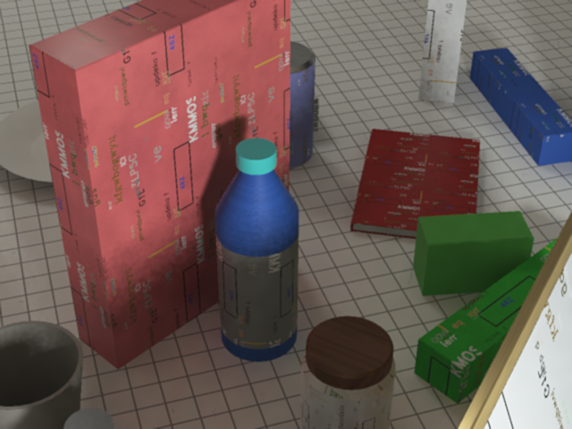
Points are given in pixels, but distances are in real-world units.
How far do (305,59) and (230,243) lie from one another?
0.972 ft

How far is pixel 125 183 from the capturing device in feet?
2.32

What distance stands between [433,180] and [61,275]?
384 millimetres

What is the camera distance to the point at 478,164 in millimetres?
1016

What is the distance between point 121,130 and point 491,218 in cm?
35.3

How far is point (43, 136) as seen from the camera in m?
1.07

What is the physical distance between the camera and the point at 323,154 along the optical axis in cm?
105.0

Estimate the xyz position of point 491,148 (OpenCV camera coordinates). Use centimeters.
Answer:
(22.4, -7.2, 106.0)

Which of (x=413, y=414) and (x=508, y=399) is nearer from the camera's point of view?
(x=508, y=399)

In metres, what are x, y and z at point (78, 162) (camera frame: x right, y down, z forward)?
(-0.146, -0.037, 0.680)

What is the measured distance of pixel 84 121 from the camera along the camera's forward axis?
651 mm

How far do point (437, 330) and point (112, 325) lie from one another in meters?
0.26

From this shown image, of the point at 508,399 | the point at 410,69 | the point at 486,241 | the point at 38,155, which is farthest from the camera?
the point at 410,69

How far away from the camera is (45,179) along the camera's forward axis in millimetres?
977

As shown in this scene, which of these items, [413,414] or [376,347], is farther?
[413,414]

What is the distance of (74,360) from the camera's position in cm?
71.4

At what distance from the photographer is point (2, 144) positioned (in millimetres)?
1033
